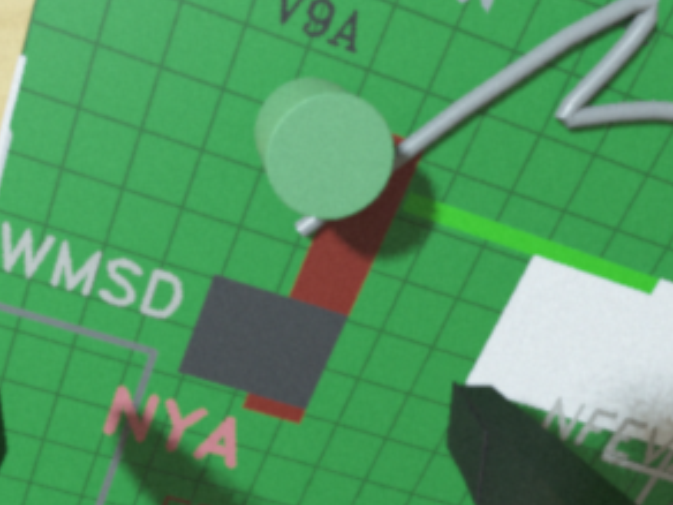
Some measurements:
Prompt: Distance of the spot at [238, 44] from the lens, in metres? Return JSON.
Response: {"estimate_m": 0.153}

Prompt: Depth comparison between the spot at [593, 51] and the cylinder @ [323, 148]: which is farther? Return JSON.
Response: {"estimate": "spot at [593, 51]"}

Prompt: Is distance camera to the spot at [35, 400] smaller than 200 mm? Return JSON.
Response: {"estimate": true}

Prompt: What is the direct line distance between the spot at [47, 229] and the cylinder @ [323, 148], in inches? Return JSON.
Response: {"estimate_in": 2.9}

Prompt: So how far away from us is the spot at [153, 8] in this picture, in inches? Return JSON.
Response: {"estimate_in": 5.8}

